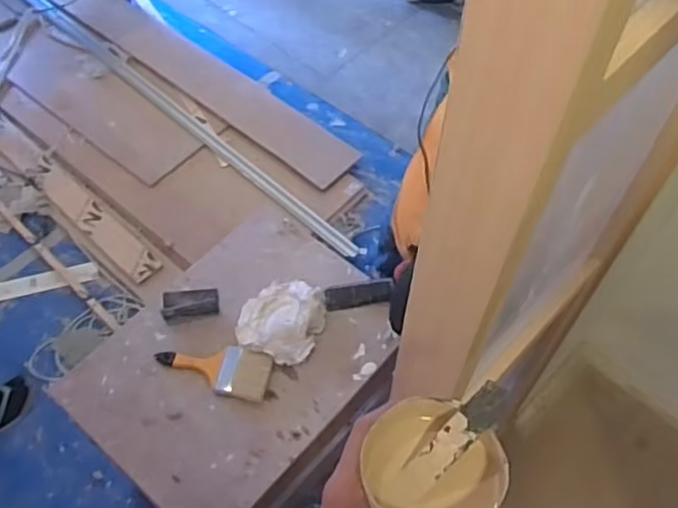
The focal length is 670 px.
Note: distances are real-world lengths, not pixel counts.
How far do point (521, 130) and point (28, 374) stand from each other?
6.341 ft

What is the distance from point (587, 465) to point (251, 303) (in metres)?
1.08

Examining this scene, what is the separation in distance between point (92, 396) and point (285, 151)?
133.5cm

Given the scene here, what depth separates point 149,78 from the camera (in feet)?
8.72

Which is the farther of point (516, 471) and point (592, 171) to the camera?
point (516, 471)

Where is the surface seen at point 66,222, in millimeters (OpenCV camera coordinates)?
(-914, -105, 2235)

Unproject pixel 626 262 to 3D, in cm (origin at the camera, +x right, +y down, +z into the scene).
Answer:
(85.9, 2.6, 201.1)

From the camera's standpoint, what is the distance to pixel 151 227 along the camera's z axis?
2.23 meters

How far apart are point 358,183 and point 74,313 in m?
1.03

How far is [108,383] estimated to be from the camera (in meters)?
1.33

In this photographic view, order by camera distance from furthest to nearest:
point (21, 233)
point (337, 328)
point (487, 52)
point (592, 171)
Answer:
point (21, 233) → point (337, 328) → point (592, 171) → point (487, 52)

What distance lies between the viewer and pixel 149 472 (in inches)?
49.10

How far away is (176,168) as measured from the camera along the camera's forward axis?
2364 mm

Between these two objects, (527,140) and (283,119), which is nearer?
(527,140)

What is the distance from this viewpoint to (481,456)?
42.8 centimetres

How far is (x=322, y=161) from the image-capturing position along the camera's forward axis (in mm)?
2402

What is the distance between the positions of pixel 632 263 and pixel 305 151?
1162 millimetres

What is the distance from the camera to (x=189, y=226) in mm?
2248

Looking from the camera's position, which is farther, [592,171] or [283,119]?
[283,119]

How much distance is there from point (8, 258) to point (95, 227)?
304mm

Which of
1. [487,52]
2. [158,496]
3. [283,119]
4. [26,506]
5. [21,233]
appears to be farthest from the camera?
[283,119]

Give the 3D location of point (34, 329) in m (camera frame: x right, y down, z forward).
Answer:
(-0.943, 0.234, 2.060)

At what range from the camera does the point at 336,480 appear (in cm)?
42.0
